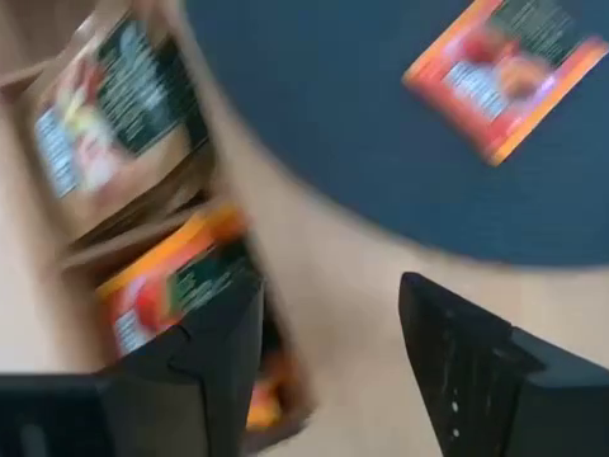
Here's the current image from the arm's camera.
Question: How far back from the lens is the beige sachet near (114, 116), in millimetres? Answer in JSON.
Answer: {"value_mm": 141}

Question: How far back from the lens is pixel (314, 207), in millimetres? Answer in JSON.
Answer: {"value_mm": 200}

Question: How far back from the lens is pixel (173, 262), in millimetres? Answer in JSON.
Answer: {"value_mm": 143}

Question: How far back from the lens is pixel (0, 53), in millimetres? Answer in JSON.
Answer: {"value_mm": 172}

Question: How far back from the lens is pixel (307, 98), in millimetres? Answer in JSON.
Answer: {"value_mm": 206}

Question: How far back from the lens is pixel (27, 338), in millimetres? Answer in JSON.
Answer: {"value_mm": 191}

